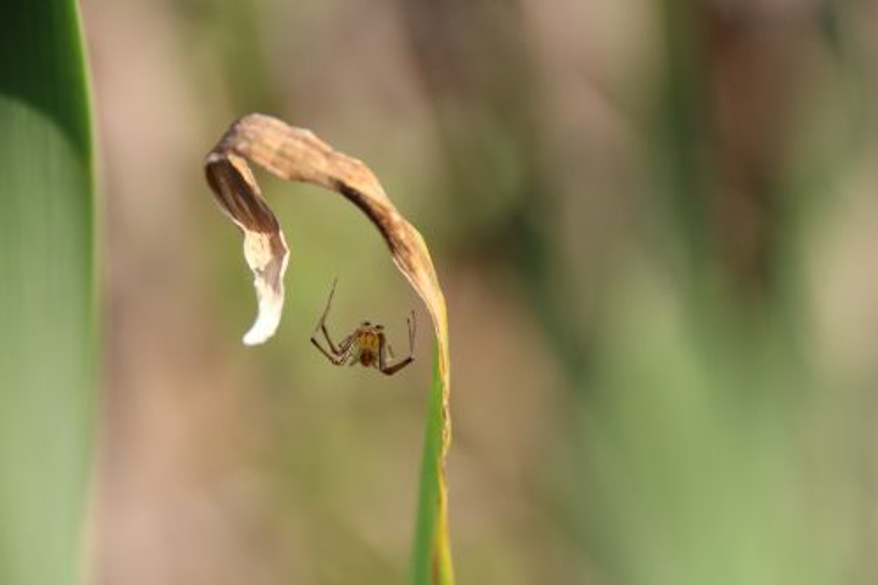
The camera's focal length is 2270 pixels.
camera to the dried curled leaf distance pls
In cm, please. Round it. -> 38 cm
camera to point [21, 194] distance pls
In cm, please. Round it. -> 34 cm
camera to point [34, 324] distance pls
In cm, please. Round it. -> 34 cm
camera to point [21, 101] distance pls
In cm, please. Round it. -> 34 cm
camera to point [60, 101] distance pls
In cm, please. Round it. -> 34 cm
